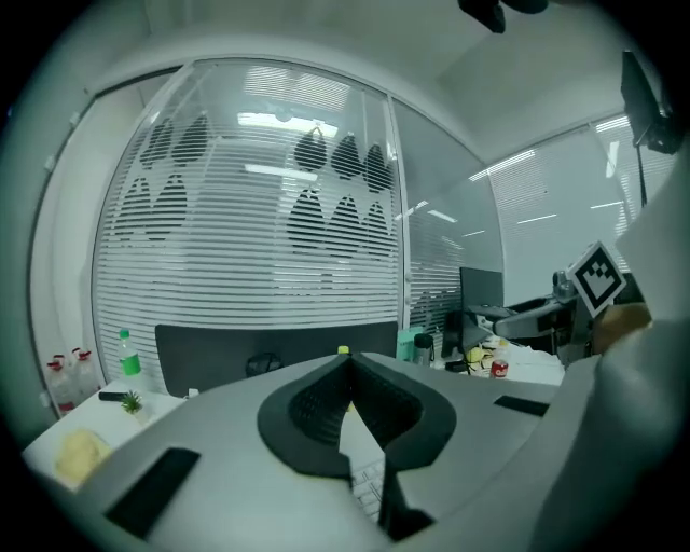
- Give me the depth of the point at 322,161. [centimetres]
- 58.2 cm.
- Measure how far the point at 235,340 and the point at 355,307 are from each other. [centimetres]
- 39.9 cm.
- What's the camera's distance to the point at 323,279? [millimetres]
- 556 mm.
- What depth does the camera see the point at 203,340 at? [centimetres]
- 33.9 cm.
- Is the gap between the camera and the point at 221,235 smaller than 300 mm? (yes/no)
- No.
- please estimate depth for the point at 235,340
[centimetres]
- 37.5 cm.
